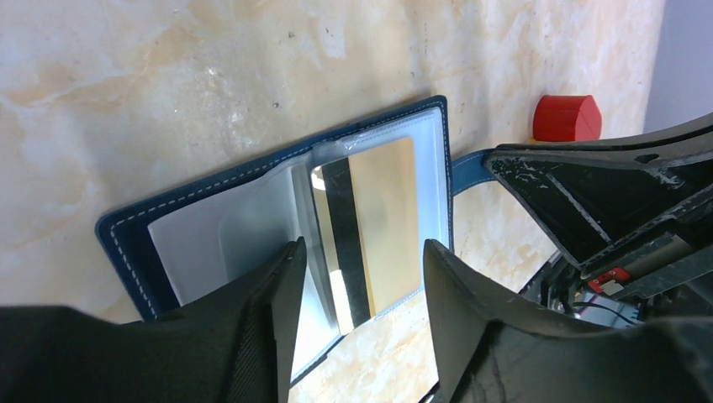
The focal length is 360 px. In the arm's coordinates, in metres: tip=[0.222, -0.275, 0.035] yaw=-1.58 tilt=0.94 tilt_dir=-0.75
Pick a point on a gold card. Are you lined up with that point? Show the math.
Gold card: pixel (382, 227)
Where the gripper would land if it went straight down: (346, 242)
Gap right in the picture: about 0.021 m
Gap up in the picture: about 0.003 m
Picture right, in the arm's axes = (cos(yaw), sin(yaw)) = (cos(-1.58), sin(-1.58)) = (-0.009, -1.000)
Picture up, in the arm's axes = (-sin(yaw), cos(yaw)) = (1.000, -0.009)
Move = gap right * picture right + gap up * picture up = 0.021 * (-0.009, -1.000) + 0.003 * (1.000, -0.009) = (0.003, -0.021) m
Goal = tip + move = (0.222, -0.275) + (0.003, -0.021) = (0.225, -0.296) m
Distance to move = sqrt(0.003^2 + (-0.021)^2) = 0.021 m
Lined up (within 0.02 m)? 0.021 >= 0.02, so no
